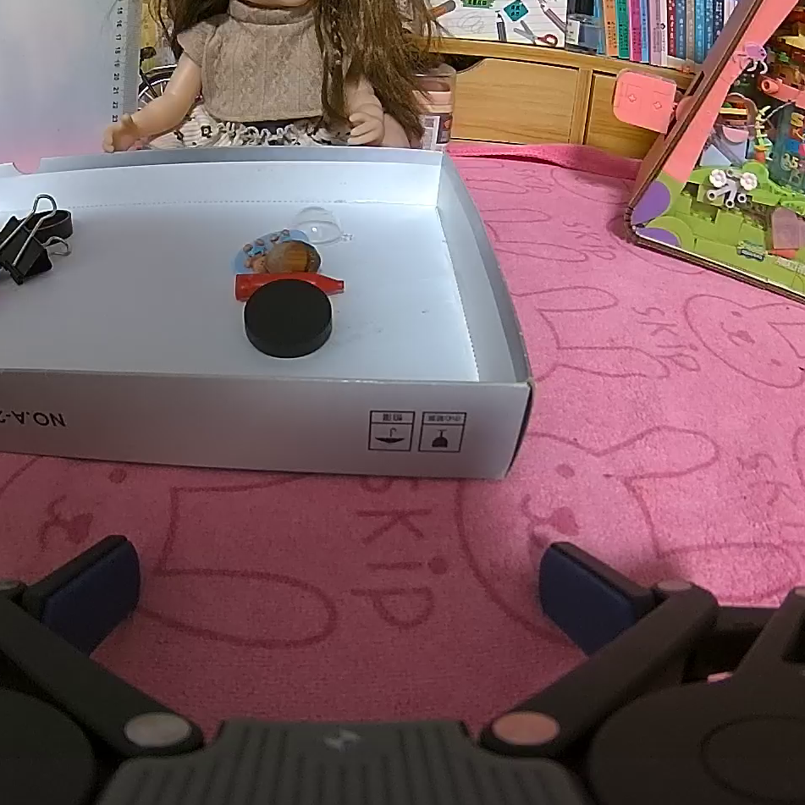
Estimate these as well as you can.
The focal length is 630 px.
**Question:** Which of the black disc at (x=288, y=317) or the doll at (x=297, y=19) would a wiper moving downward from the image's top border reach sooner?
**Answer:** The doll

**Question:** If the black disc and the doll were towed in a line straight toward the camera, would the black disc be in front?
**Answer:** Yes

